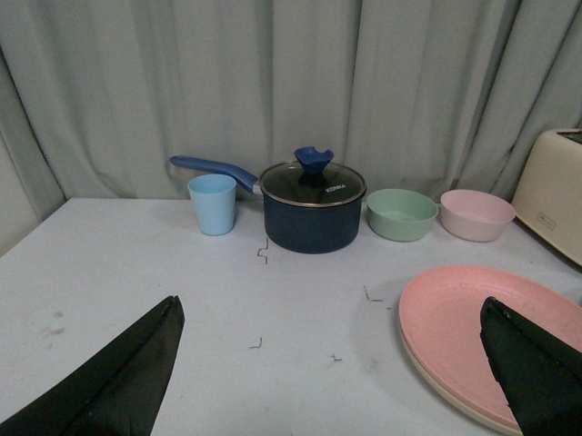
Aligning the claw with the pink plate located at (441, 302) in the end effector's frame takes 18.2 cm right and 24.5 cm down.
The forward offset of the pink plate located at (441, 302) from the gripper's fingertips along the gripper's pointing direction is 26.8 cm.
